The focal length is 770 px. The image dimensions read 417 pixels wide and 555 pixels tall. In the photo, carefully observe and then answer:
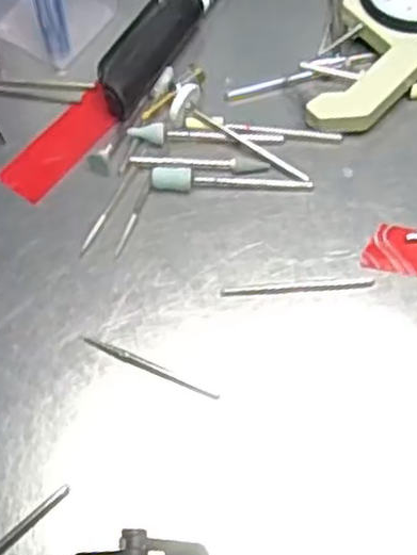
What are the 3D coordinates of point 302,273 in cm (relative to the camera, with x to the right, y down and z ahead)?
(2.7, -0.1, 22.7)

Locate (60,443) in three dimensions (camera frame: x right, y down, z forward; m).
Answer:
(-0.040, 0.045, 0.203)

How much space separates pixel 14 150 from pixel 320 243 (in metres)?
0.101

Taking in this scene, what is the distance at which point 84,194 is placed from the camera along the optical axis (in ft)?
0.791

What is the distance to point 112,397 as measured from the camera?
210 millimetres

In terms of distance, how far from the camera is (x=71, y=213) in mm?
238

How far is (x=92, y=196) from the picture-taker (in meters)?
0.241

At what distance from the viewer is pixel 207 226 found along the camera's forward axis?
235 mm

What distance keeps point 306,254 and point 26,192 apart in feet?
0.288

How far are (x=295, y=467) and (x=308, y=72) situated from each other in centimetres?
13.1

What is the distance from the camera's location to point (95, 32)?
0.898ft

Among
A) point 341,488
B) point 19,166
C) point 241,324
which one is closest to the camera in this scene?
point 341,488

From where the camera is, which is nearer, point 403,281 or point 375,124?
point 403,281

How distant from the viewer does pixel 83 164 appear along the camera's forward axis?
24.6cm

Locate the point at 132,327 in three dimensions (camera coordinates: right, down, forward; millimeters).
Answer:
(-21, 14, 219)

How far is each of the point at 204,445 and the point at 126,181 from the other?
87 mm

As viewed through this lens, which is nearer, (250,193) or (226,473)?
(226,473)

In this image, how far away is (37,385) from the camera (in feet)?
0.693

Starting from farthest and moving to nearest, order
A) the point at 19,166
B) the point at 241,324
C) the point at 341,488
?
the point at 19,166, the point at 241,324, the point at 341,488

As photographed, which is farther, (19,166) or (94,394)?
(19,166)

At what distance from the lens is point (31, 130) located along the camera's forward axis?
0.840ft

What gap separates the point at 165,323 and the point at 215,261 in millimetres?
25

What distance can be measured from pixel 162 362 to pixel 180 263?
0.105 ft
